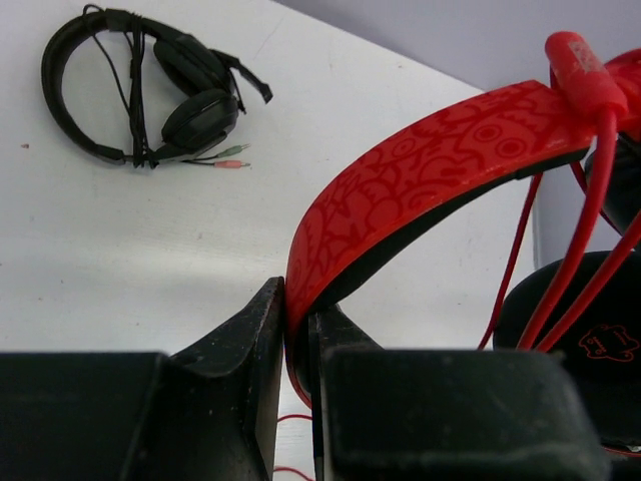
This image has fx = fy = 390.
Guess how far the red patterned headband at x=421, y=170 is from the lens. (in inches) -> 3.6 in
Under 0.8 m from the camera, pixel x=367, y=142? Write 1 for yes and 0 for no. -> 1
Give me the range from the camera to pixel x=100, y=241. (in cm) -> 41.9 cm
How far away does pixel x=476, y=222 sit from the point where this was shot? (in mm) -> 675 mm
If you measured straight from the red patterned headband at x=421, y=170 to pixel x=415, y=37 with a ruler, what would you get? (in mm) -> 626 mm
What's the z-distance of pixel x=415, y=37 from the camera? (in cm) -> 61.7 cm
